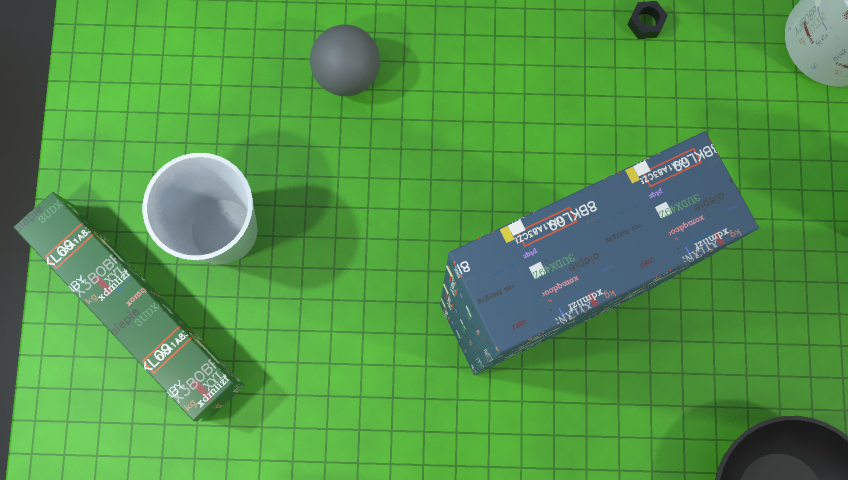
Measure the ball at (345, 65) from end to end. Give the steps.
Real span ≈ 5.1 cm
Edges: (345, 25), (345, 95)
Span in pixels = 95 − 25 = 70 px
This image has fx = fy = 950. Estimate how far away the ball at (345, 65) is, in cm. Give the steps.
Depth = focal length × real span ÷ span in pixels = 950 × 5.1 ÷ 70 = 69.2 cm
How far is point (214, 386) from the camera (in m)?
0.663
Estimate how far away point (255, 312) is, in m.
0.719
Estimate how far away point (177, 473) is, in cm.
69.7
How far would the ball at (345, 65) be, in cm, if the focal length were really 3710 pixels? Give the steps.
Depth = focal length × real span ÷ span in pixels = 3710 × 5.1 ÷ 70 = 270.3 cm
